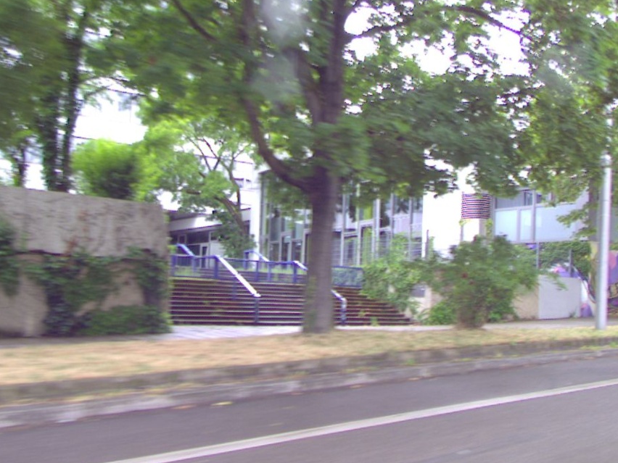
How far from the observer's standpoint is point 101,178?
21.1m

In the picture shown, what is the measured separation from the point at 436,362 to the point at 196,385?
4556mm

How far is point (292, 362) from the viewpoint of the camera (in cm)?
1022

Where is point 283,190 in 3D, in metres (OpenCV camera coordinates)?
(-0.62, -0.94, 17.60)

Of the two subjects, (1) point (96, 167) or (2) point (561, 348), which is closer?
(2) point (561, 348)

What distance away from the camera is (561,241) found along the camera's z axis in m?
31.6

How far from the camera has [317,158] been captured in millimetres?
11925

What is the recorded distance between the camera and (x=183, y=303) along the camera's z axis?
23.0 metres

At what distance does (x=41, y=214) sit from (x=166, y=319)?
4189mm

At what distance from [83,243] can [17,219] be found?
1.69 m

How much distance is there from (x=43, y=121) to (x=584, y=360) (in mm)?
14608

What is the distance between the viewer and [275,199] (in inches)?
692

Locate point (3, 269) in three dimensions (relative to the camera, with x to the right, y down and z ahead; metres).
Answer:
(-7.28, 0.88, 16.64)

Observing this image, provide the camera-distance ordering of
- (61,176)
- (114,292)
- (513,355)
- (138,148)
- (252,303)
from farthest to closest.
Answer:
(252,303) → (138,148) → (61,176) → (114,292) → (513,355)

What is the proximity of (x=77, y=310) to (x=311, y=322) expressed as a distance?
7577 mm

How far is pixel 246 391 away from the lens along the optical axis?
8813 mm

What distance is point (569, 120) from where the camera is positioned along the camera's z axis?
49.2ft

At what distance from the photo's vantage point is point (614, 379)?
11287mm

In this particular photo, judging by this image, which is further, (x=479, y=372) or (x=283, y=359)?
(x=479, y=372)

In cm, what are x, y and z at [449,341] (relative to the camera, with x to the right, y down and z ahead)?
(253, 194, 1323)

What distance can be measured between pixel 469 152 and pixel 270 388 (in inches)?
311

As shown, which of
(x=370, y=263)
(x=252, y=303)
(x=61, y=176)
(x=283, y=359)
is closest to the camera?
(x=283, y=359)

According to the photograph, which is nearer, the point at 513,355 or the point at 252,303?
the point at 513,355
